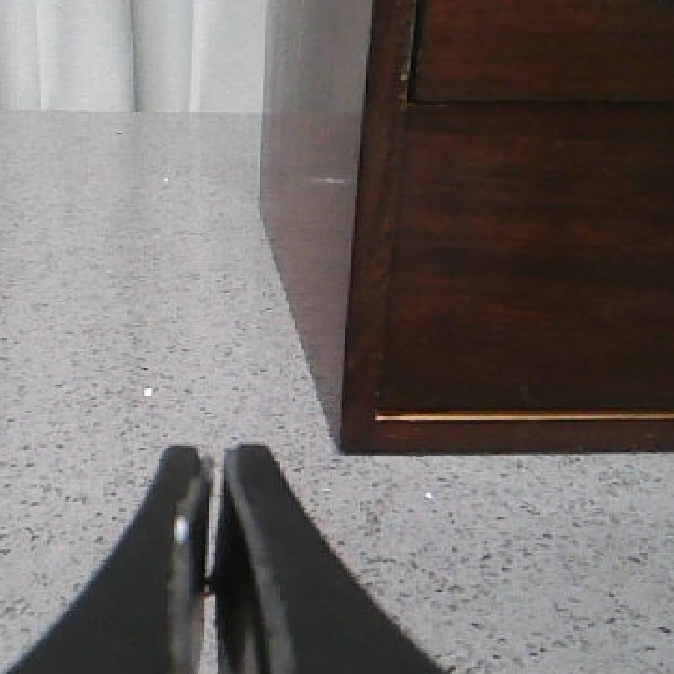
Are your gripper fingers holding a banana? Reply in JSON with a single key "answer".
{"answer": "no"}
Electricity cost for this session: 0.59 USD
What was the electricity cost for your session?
0.59 USD
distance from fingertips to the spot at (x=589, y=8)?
20 cm
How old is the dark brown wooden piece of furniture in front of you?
I can't tell its age from a photo.
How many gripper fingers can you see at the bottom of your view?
Two fingers
